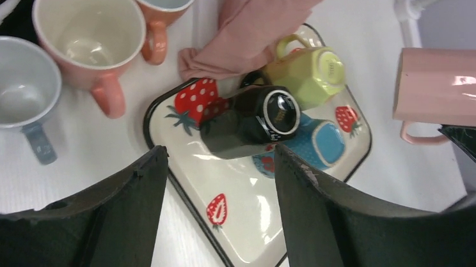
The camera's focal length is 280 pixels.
- Say whether the black mug at (255, 121) is less than 20 centimetres from the pincer tips.
- yes
- Must the jaws be moved left so they line up with the yellow mug at (306, 69)?
- no
- In the left-right direction, how far is the blue mug at (325, 142) from the fingers? Answer in cm. No need to be exact. Don't use digits.
- right: twelve centimetres
- What is the projected distance from the fingertips to the yellow mug at (306, 69) along the approach direction? Answer in cm. No need to be exact. Don't use digits.
- seventeen centimetres
- What's the approach-axis offset to the blue mug at (325, 142) from the fingertips? Answer in cm. No need to be exact. Don't use digits.
- nine centimetres
